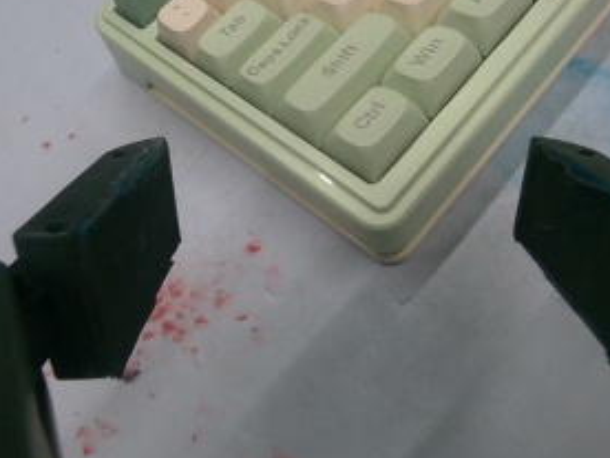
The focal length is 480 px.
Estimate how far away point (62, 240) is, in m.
0.067
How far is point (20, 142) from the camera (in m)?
0.199
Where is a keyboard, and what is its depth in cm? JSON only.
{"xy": [356, 51], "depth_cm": 12.9}
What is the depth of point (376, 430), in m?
0.113
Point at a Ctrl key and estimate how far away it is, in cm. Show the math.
Pixel: (372, 136)
Endpoints: (347, 164), (405, 97)
Size in pixels = √((405 − 347)² + (164 − 97)²) = 89 px
Real size ≈ 2.2 cm
Distance = focal length × real size ÷ size in pixels = 480 × 2.2 ÷ 89 = 11.9 cm
